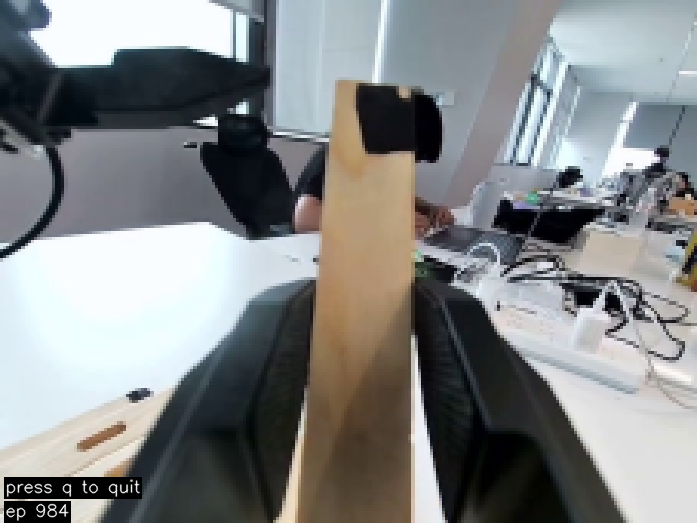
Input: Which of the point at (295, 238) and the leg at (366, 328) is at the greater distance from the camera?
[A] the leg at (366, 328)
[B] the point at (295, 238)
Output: B
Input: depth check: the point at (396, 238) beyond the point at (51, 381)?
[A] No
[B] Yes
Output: A
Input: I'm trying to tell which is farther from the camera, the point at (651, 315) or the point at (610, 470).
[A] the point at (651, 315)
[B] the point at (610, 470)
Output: A
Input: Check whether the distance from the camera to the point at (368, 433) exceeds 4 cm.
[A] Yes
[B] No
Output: A
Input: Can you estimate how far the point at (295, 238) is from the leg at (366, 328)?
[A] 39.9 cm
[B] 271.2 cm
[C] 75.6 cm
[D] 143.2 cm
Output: C
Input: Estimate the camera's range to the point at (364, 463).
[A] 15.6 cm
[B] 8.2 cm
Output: B
